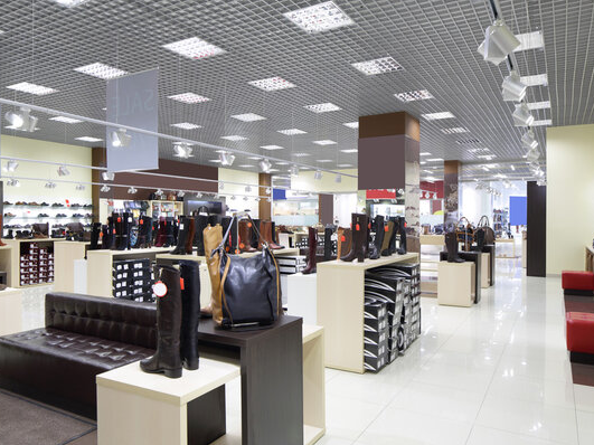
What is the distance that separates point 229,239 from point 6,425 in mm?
2635

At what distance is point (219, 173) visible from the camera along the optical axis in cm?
1804

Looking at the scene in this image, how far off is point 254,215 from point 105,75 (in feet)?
43.0

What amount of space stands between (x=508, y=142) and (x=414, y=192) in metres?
5.28

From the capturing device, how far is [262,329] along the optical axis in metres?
2.32

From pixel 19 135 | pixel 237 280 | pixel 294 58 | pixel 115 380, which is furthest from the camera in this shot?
pixel 19 135

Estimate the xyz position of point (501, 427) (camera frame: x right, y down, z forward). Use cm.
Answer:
(143, 143, 304)

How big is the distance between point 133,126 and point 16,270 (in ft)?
19.2

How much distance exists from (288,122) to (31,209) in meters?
7.80

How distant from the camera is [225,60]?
623 centimetres

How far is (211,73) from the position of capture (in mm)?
6736

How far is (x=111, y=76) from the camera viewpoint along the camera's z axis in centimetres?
690

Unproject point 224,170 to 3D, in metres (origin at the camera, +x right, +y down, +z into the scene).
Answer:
(-2.99, -2.15, 18.35)

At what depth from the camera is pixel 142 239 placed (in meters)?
7.06

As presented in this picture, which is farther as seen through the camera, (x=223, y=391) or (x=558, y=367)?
(x=558, y=367)

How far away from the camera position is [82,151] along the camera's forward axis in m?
13.5

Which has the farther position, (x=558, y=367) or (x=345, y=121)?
(x=345, y=121)

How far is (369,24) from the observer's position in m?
5.07

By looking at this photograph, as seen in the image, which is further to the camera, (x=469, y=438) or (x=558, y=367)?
(x=558, y=367)

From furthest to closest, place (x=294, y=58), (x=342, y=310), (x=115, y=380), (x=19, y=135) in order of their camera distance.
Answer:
1. (x=19, y=135)
2. (x=294, y=58)
3. (x=342, y=310)
4. (x=115, y=380)

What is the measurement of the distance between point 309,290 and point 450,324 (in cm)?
258

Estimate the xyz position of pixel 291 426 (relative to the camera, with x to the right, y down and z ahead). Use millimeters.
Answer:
(-30, 1142, 2477)

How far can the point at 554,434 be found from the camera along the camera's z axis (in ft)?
9.57
